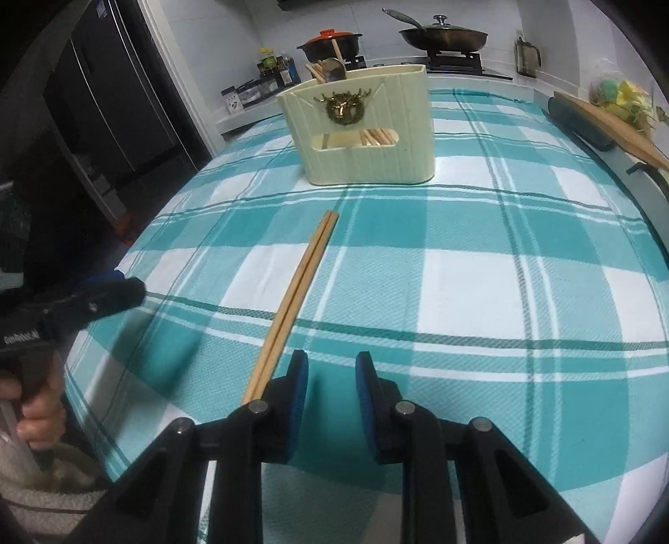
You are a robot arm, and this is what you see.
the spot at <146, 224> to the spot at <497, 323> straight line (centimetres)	177.5
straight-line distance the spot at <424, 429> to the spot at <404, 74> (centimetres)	25.1
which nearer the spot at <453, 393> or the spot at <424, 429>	spot at <424, 429>
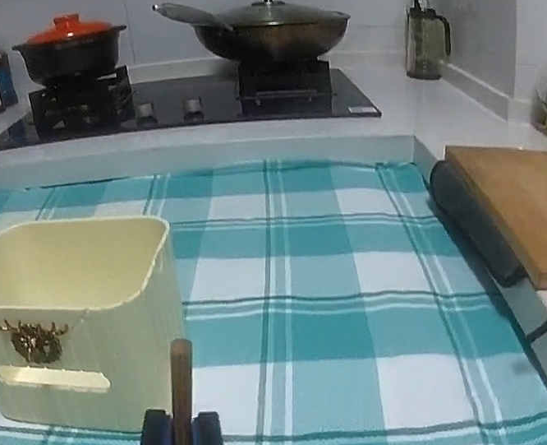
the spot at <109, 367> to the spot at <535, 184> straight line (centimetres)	51.4
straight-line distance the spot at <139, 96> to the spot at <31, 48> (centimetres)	26.4
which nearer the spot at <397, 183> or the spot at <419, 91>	spot at <397, 183>
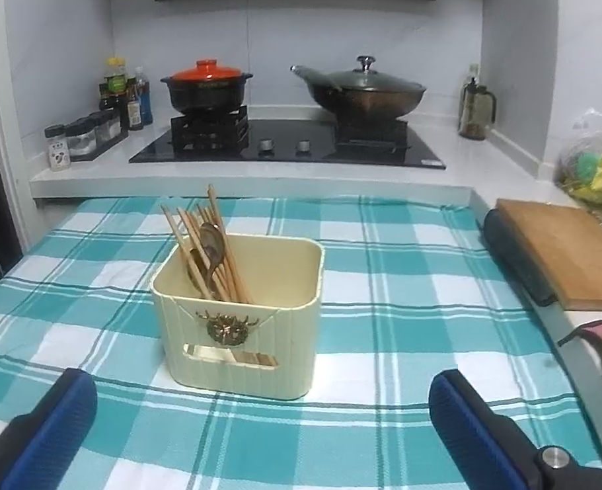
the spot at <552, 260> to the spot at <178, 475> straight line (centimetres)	53.7
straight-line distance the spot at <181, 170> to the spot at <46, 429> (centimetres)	82.3
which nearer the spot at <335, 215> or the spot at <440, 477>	spot at <440, 477>
